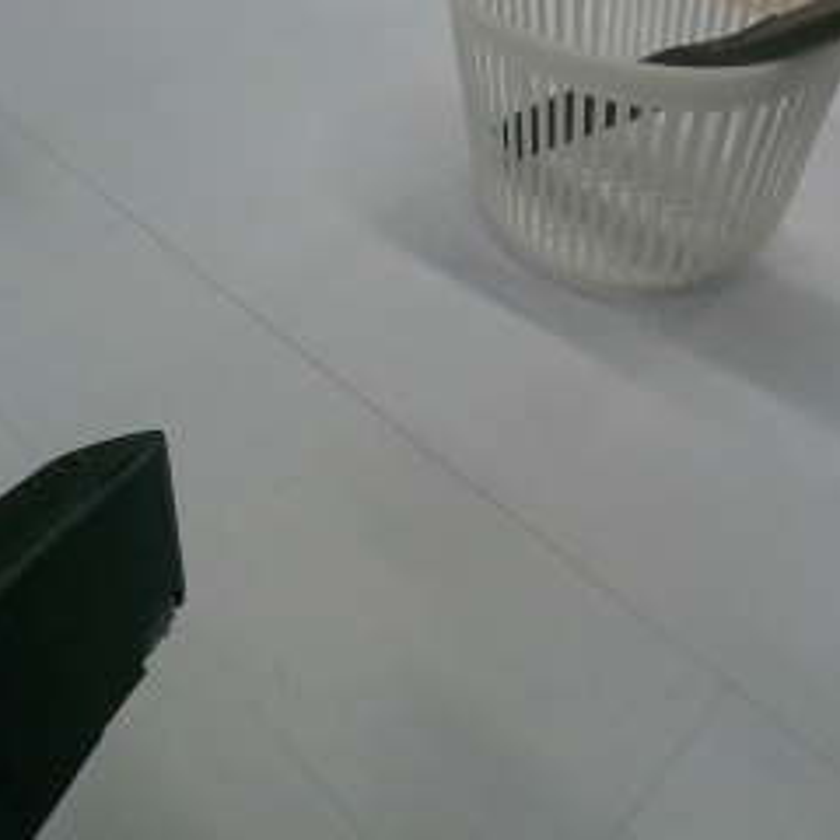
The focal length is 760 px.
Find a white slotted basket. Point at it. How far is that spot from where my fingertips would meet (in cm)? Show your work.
Where the fingertips would meet: at (541, 463), depth ≈ 11.2 cm
White slotted basket: at (638, 159), depth ≈ 23.4 cm
Forward = object depth - fingertip depth = 23.4 - 11.2 = 12.2 cm
Right of the fingertips ≈ 4.0 cm
Down from the fingertips ≈ -8.7 cm
Total distance = √(forward² + right² + down²) = √(12.2² + 4.0² + (-8.7)²) = 15.5 cm
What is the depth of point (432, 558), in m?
0.23
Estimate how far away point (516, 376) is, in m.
0.27
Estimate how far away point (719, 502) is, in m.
0.24
